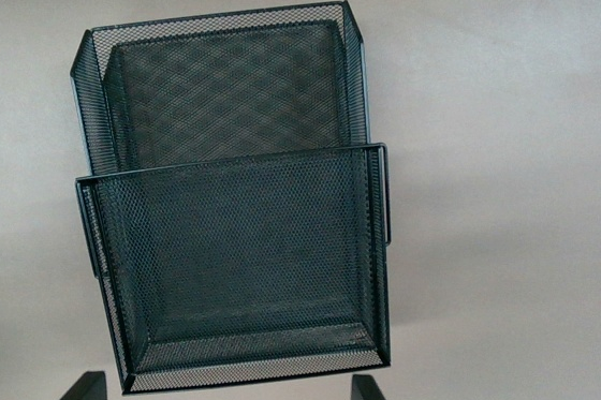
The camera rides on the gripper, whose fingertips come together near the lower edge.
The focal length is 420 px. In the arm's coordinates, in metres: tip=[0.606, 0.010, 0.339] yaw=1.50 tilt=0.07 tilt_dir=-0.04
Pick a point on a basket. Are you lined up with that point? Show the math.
Basket: pixel (239, 266)
Going straight down, the gripper lands at: (247, 234)
Offset right in the image ≈ -0.009 m
Offset up in the image ≈ -0.040 m
Image right, in the arm's axes = (cos(yaw), sin(yaw)) = (cos(1.50), sin(1.50)) = (0.071, 0.997)
Image up, in the arm's axes = (-sin(yaw), cos(yaw)) = (-0.997, 0.071)
Move = offset right × image right + offset up × image up = -0.009 × (0.071, 0.997) + (-0.040) × (-0.997, 0.071) = (0.039, -0.012) m
Goal = tip + move = (0.606, 0.010) + (0.039, -0.012) = (0.645, -0.002) m
Length of the move = √(0.039² + (-0.012)²) = 0.041 m
Lined up (within 0.02 m)? 0.041 ≥ 0.02, so no
